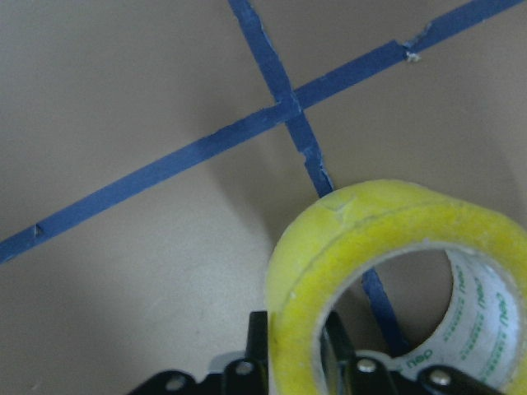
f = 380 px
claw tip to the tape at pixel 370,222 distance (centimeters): 6.2
